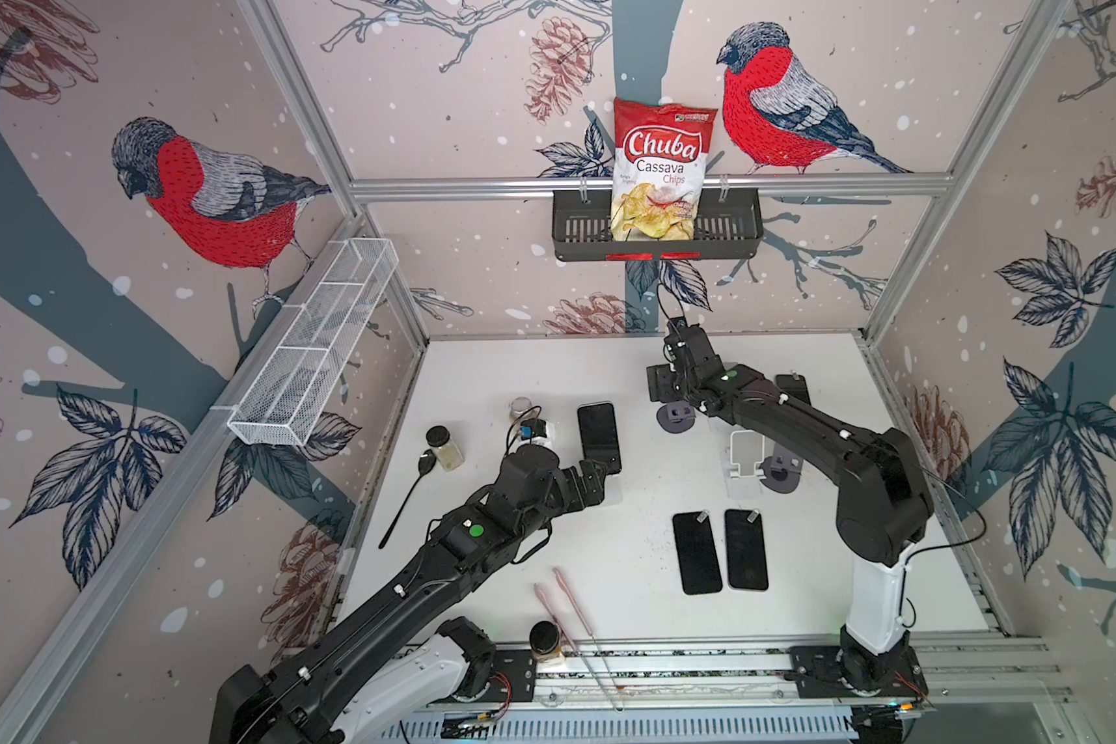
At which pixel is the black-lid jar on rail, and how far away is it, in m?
(544, 637), 0.694 m
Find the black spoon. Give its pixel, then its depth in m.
(427, 460), 0.994 m
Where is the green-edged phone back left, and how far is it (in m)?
(598, 429), 0.899 m
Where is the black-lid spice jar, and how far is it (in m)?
(448, 455), 0.943 m
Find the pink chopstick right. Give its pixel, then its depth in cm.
(591, 637), 76.9 cm
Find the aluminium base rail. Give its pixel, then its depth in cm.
(740, 677), 75.8 cm
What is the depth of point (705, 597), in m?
0.828
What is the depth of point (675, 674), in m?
0.758
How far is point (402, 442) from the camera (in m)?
1.052
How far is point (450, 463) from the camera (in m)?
0.971
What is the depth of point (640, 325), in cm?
126.2
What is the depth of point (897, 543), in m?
0.516
